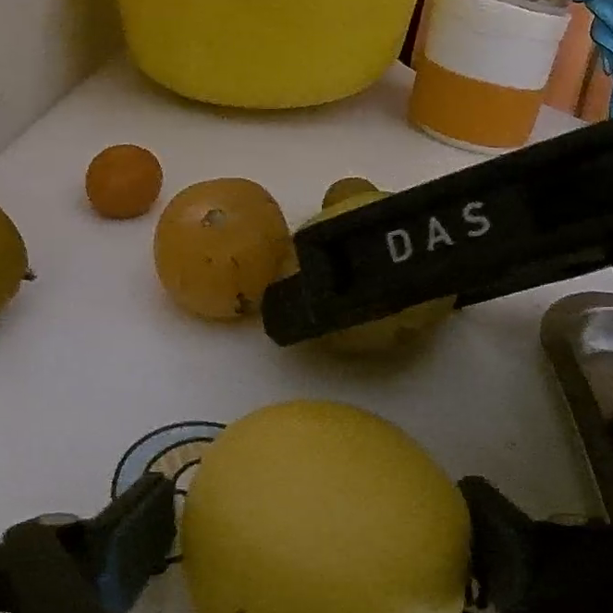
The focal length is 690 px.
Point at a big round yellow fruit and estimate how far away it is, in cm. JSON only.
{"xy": [324, 530], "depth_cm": 11.2}
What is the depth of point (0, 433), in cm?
17.3
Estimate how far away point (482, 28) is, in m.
0.337
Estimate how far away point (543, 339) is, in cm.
23.1
